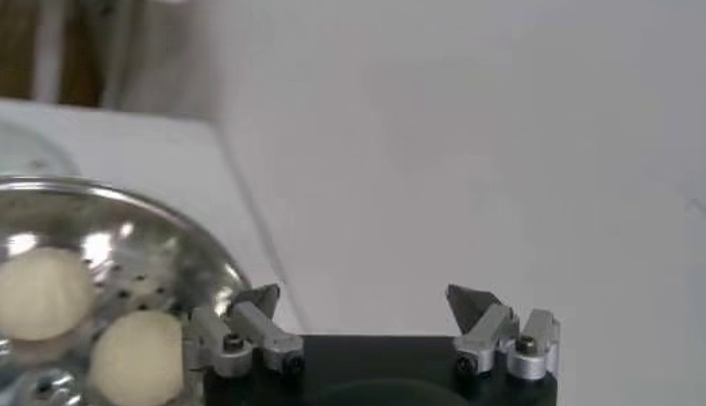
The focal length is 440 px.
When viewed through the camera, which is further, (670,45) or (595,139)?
(595,139)

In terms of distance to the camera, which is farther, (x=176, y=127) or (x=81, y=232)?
(x=176, y=127)

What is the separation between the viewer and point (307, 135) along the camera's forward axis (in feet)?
2.171

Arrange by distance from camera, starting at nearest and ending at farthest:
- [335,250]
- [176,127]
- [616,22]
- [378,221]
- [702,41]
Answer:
[702,41], [616,22], [378,221], [335,250], [176,127]

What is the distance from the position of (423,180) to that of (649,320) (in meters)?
0.237

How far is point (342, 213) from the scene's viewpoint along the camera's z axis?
594 mm

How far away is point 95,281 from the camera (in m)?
0.396

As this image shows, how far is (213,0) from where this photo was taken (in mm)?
943

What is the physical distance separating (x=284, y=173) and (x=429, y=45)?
1.086ft

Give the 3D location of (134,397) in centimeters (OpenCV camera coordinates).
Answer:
(-16.0, 14.2, 32.3)

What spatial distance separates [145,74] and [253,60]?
739 millimetres

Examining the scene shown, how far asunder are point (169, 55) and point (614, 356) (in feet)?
3.929

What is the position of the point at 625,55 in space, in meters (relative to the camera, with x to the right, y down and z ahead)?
(0.197, -0.107, 0.318)

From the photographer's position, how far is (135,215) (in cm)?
40.0

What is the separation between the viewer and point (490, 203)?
41.3 centimetres

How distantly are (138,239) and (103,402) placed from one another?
146mm

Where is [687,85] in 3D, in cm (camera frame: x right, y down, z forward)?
(22.1, -7.8, 29.1)

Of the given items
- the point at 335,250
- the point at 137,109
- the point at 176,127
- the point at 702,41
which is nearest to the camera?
the point at 702,41

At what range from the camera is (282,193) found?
710mm

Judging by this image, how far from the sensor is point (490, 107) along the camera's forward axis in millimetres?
409

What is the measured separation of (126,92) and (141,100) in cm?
21.4

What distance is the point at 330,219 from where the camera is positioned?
2.011ft
